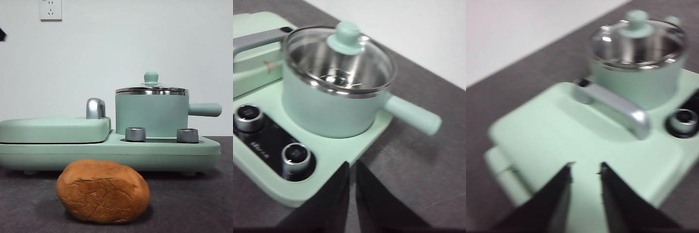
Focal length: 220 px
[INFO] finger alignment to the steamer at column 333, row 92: 2.2 centimetres to the left, 0.5 centimetres up.
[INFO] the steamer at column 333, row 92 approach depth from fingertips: 14.3 centimetres.
